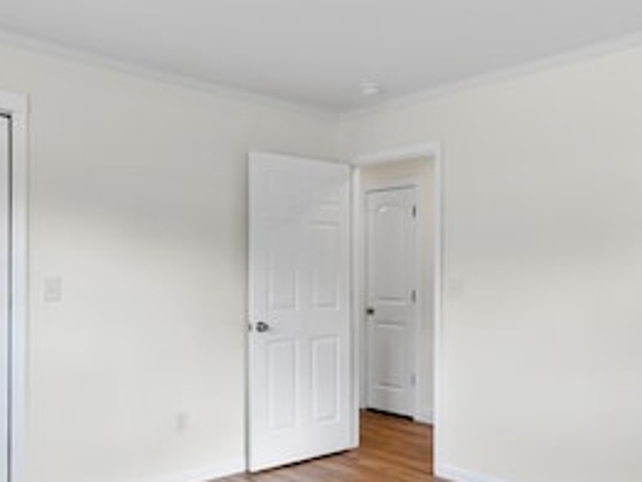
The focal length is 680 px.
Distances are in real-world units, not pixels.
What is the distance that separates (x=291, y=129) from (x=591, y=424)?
8.80 feet

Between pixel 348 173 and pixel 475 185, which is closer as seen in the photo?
pixel 475 185

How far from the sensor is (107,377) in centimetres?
378

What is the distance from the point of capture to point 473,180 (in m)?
4.03

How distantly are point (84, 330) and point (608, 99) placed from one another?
299cm

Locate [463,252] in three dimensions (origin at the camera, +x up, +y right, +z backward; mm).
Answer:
(-71, 884, -4066)

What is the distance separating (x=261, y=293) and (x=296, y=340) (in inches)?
16.8

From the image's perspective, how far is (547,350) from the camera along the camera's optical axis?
11.7 feet

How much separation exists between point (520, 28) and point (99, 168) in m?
2.31

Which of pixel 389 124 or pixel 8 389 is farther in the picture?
pixel 389 124

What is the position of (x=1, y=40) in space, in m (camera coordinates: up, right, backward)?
(0.97, -1.53, -3.48)

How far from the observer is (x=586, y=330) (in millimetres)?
3395

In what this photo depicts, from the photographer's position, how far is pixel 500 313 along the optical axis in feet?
12.6

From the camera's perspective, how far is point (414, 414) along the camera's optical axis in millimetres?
5736

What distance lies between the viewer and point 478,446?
3.93 metres

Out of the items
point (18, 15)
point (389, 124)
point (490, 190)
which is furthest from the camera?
point (389, 124)

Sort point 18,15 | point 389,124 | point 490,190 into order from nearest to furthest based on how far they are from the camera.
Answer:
point 18,15 < point 490,190 < point 389,124

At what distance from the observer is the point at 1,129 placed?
347 centimetres

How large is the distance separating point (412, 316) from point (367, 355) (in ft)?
2.32

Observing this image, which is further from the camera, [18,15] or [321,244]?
[321,244]

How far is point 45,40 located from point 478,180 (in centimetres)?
244

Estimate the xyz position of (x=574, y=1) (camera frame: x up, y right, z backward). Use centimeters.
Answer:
(103, 110, -287)

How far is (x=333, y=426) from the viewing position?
4.72 metres
